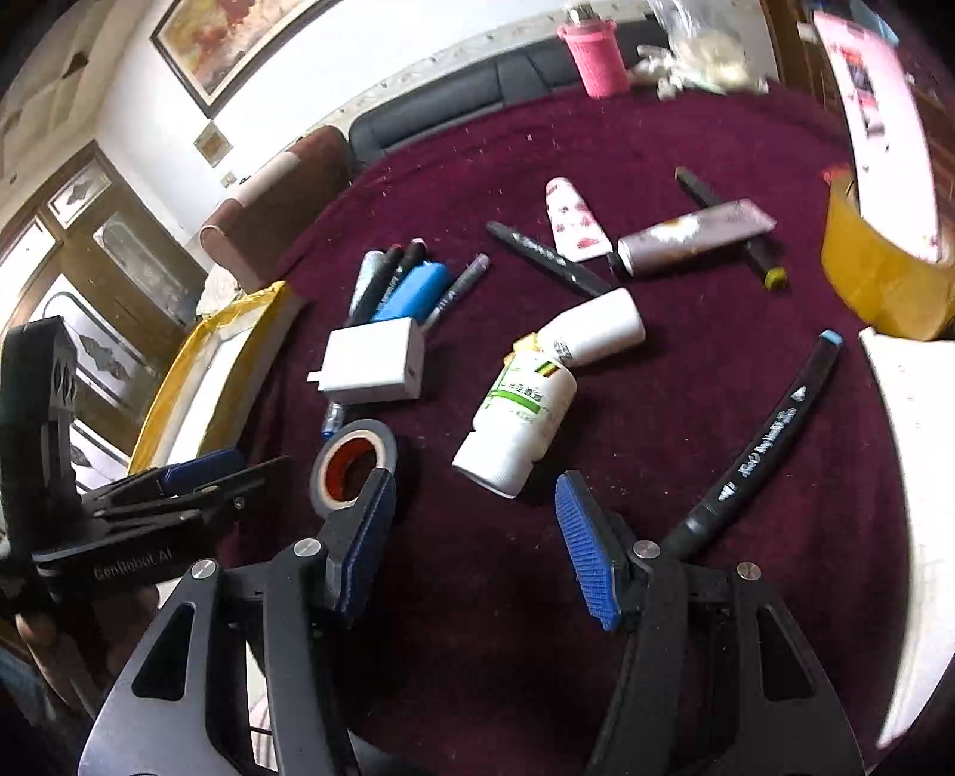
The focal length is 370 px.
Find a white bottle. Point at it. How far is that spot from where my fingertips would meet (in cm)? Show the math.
Where the fingertips would meet: pixel (476, 491), depth ≈ 12.9 cm
White bottle: pixel (522, 410), depth ≈ 14.1 cm
Ahead = object depth − fingertip depth = 14.1 − 12.9 = 1.2 cm
Right of the fingertips ≈ 1.8 cm
Down from the fingertips ≈ -2.8 cm
Total distance = √(ahead² + right² + down²) = √(1.2² + 1.8² + (-2.8)²) = 3.5 cm
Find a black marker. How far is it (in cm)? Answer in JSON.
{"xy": [538, 254], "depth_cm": 23.4}
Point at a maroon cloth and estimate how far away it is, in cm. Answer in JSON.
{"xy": [476, 664], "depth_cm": 11.8}
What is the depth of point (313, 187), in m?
1.44
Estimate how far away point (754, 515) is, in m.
0.10
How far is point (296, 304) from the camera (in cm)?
35.7
